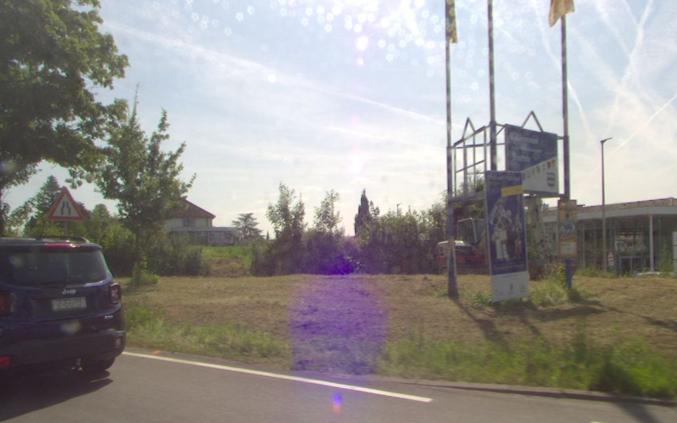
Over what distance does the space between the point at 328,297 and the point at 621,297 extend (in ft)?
24.8

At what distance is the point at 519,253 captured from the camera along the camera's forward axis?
1320 centimetres

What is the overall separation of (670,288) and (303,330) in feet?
35.4

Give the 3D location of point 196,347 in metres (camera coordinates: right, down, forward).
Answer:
(-2.09, 1.93, 7.87)

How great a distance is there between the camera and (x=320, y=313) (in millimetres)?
11526

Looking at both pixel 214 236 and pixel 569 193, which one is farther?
pixel 214 236

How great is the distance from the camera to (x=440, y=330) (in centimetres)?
933

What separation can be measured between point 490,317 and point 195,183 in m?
13.2

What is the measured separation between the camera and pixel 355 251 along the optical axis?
29.6 meters

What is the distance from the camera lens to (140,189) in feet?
66.6

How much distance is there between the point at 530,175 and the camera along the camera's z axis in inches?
546

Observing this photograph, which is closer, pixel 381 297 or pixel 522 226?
pixel 522 226

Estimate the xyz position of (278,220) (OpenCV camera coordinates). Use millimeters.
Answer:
(-3277, 479, 29684)

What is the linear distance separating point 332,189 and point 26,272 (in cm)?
2454

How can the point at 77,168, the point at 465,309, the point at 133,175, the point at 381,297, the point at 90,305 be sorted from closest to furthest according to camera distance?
1. the point at 90,305
2. the point at 465,309
3. the point at 381,297
4. the point at 133,175
5. the point at 77,168

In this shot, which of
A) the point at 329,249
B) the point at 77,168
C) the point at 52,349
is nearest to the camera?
the point at 52,349

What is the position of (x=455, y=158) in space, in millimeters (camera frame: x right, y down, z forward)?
(3391, -1448, 15716)

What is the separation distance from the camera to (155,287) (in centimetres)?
1892

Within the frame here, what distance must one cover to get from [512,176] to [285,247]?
17.6 m

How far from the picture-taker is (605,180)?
26.4 meters

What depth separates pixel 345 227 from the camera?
30.0m

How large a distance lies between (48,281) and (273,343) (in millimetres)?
3367
